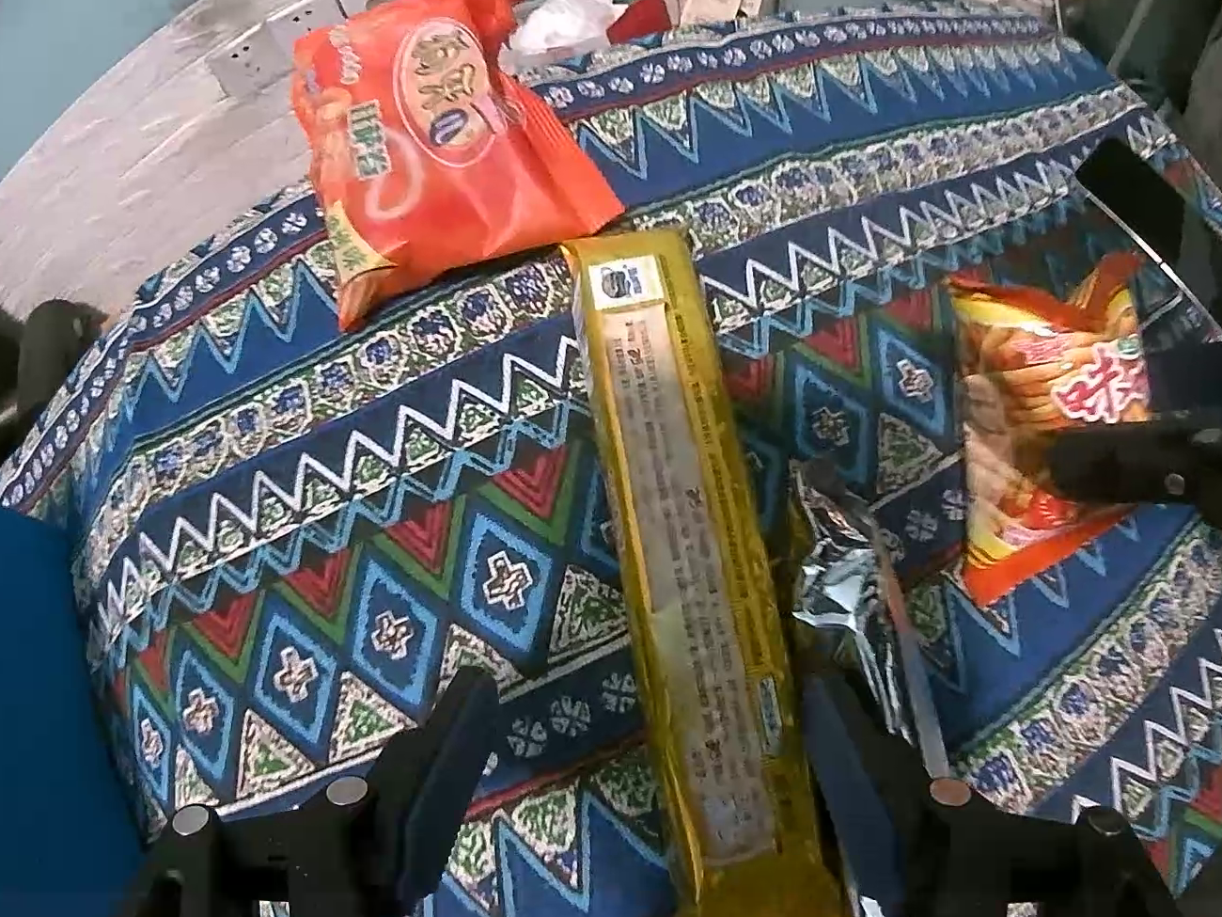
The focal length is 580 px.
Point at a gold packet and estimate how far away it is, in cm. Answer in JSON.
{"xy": [697, 570], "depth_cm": 12.4}
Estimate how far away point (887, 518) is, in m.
0.162
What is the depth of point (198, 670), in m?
0.133
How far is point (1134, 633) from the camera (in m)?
0.137
